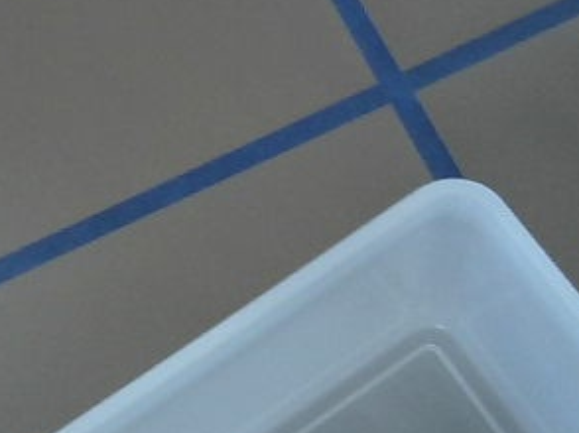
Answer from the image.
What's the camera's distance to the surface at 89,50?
Roughly 37.9 centimetres

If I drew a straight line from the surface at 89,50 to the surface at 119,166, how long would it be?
Roughly 5.5 centimetres

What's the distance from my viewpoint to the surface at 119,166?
Roughly 35.8 centimetres

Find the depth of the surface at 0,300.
Roughly 34.3 centimetres

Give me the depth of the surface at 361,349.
Roughly 31.8 centimetres

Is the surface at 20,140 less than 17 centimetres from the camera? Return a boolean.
False

